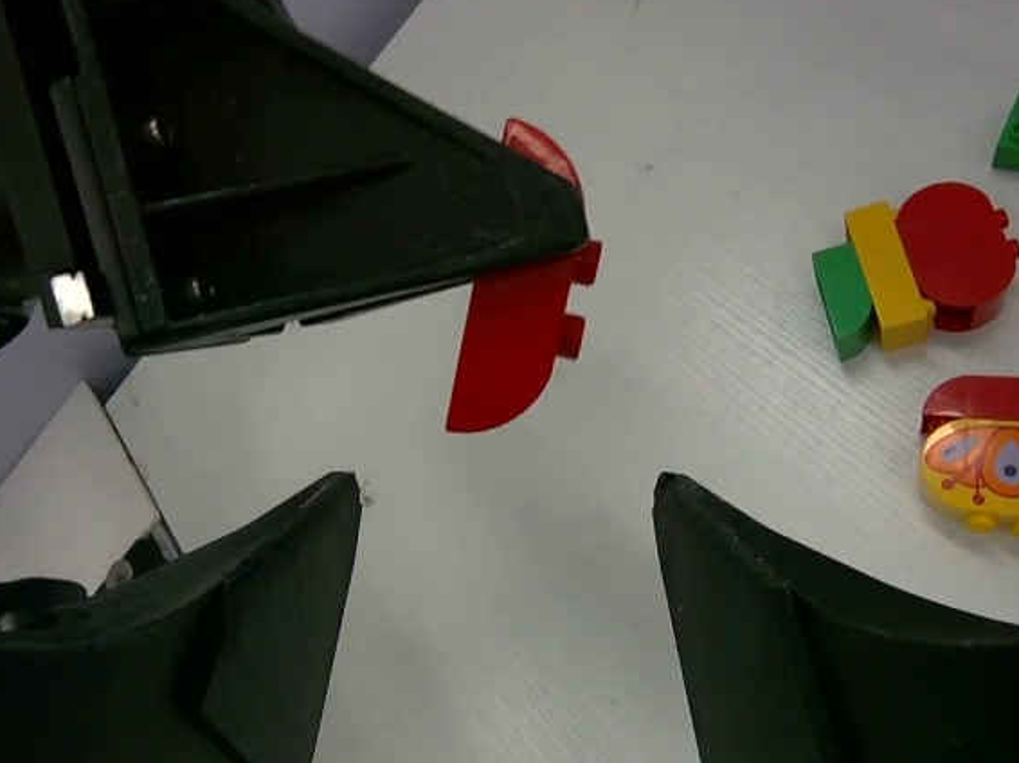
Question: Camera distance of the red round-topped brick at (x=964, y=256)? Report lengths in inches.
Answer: 12.1 inches

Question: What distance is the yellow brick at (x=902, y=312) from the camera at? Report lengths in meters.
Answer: 0.313 meters

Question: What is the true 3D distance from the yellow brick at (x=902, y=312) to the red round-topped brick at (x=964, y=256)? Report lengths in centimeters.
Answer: 3.5 centimeters

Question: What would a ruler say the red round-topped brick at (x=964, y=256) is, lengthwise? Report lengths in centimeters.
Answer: 6.5 centimeters

